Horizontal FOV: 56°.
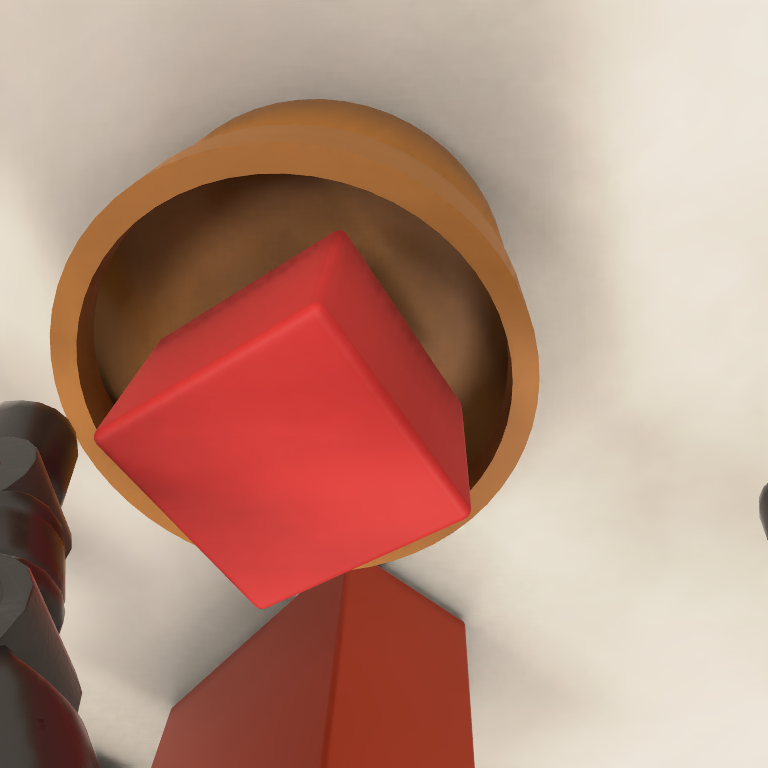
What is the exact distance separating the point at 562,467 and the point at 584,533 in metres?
0.032

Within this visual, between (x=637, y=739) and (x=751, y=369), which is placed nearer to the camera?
(x=751, y=369)

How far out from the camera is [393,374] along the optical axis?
0.418ft

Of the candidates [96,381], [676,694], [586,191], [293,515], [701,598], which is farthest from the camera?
[676,694]

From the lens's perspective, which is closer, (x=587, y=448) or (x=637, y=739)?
(x=587, y=448)

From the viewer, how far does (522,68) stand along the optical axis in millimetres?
187

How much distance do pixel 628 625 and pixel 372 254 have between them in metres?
0.200

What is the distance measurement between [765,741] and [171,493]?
1.022 ft

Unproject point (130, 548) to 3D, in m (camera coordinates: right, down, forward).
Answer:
(-0.098, 0.064, 0.277)

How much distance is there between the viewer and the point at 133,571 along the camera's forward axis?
28.3 centimetres

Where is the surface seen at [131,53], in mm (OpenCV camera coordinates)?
(-67, -87, 189)

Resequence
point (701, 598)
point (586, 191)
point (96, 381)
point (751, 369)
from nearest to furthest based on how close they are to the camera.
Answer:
1. point (96, 381)
2. point (586, 191)
3. point (751, 369)
4. point (701, 598)

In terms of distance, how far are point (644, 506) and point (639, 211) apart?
0.108m

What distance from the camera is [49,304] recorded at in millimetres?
227

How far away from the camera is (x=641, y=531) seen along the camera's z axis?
262 mm

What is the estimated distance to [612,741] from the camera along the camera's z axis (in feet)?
1.057

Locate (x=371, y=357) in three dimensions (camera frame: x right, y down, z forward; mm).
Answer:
(-2, -4, 121)

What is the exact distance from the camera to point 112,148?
0.202 metres

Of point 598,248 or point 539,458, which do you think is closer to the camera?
point 598,248

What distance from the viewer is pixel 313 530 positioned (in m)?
0.133

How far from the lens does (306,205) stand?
163 mm

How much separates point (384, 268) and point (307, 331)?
0.061 m

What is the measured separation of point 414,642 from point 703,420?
126 millimetres
